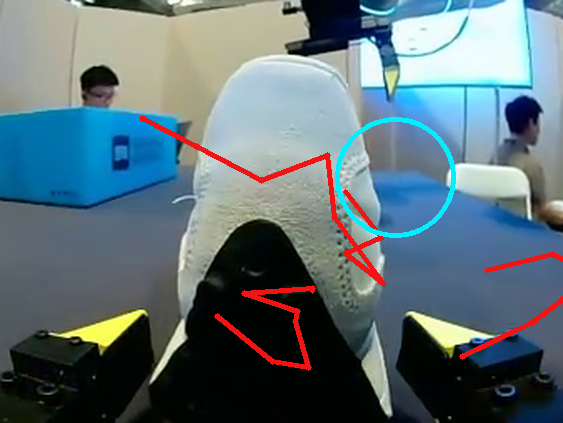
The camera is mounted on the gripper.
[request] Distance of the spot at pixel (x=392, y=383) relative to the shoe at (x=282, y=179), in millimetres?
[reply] 108mm.
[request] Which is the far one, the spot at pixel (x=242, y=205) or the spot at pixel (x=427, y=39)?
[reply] The spot at pixel (x=427, y=39).
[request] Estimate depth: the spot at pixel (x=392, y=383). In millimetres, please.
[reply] 135mm.
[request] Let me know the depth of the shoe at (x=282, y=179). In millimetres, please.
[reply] 86mm.
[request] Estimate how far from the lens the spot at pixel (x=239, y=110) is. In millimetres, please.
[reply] 91mm.
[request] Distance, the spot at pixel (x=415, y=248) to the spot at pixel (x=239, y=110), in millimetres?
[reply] 281mm.
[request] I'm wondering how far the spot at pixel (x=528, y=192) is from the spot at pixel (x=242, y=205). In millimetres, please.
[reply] 1762mm.
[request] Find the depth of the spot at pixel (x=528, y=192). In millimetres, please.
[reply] 1383mm.
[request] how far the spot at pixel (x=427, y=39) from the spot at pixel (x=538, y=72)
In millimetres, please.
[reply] 950mm.
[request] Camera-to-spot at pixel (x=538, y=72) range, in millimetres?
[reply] 1786mm.
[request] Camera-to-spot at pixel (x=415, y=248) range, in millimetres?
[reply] 325mm.
